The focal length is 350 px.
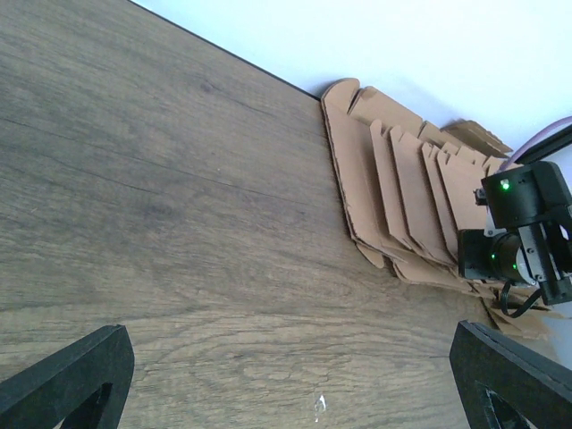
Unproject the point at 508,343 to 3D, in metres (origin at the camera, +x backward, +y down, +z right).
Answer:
(-0.077, 0.028, 0.049)

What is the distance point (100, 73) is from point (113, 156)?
100 mm

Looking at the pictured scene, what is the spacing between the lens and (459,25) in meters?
0.526

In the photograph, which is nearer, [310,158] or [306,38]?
[310,158]

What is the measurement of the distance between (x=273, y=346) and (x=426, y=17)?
502 millimetres

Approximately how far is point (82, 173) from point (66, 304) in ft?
0.355

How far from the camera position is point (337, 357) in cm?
35.2

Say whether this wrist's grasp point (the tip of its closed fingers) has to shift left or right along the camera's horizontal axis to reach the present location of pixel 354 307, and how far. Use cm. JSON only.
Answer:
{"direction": "right", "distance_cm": 7.3}

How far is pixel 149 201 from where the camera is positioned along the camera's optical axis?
1.013 ft

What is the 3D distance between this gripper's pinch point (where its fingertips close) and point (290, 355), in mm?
244

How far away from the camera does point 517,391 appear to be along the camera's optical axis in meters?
0.069

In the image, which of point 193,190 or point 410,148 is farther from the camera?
point 410,148

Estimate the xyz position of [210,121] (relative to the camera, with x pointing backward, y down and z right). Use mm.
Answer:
(-405, -112, -92)

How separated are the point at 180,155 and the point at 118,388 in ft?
0.962

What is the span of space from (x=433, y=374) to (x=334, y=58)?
1.563 ft

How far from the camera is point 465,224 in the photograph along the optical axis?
0.555 metres

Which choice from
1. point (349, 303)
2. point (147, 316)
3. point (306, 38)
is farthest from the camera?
point (306, 38)

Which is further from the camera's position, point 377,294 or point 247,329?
point 377,294

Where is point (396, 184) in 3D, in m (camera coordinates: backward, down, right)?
(-0.514, -0.049, 0.157)

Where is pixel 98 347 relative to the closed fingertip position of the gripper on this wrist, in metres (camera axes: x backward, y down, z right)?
(0.014, -0.005, -0.045)

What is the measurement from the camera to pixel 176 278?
0.290 metres

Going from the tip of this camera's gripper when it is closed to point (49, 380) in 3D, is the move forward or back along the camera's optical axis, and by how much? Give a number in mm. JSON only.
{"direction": "back", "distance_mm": 30}

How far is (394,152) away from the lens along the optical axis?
1.789ft

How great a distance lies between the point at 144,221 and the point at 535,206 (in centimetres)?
37.4

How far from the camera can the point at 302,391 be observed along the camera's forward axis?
31.0 centimetres

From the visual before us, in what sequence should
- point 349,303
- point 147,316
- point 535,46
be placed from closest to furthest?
point 147,316 < point 349,303 < point 535,46

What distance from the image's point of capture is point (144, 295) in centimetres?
26.9
